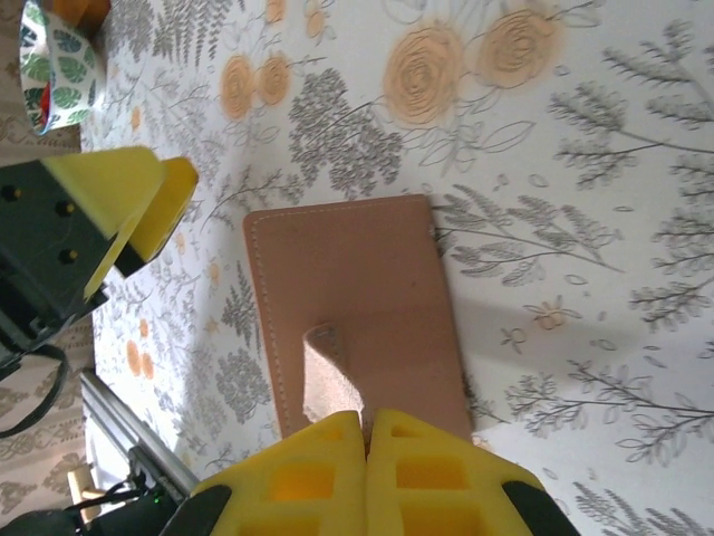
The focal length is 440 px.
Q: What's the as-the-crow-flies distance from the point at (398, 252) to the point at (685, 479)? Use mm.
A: Roughly 119 mm
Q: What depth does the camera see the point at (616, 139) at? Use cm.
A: Roughly 13.7 cm
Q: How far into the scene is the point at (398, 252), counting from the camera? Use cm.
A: Roughly 17.5 cm
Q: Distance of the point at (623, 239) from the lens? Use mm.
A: Roughly 138 mm
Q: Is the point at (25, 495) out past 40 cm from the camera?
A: Yes
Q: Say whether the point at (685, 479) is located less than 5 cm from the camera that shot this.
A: No
